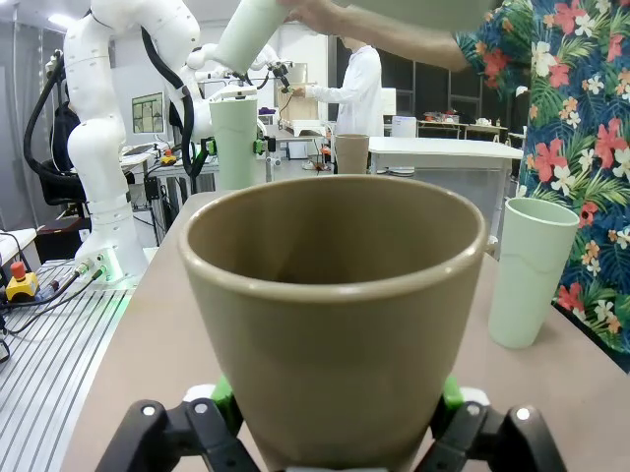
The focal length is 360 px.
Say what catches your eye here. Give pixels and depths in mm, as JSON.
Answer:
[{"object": "small lit rectangular screen", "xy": [150, 111], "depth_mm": 2845}]

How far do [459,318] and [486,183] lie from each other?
239.3 cm

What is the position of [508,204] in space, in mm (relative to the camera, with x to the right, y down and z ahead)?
(209, -46, 343)

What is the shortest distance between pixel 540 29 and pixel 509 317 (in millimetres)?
451

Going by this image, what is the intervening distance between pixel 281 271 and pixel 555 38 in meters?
0.555

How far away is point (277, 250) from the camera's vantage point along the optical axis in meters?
0.125

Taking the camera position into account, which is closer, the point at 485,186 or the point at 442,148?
the point at 442,148

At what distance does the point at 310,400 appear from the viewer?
7.3 cm

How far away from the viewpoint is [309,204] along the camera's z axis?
122 millimetres

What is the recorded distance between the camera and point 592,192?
38.3 centimetres

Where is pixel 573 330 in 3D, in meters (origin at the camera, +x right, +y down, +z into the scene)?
(0.342, 0.112, 0.372)

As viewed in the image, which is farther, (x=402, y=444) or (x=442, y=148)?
(x=442, y=148)

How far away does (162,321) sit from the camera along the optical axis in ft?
1.404

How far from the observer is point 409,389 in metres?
0.075

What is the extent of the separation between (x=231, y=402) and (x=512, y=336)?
0.358 m

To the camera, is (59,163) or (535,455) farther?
(59,163)

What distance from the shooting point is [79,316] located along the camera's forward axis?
25.91 inches

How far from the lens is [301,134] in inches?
87.62
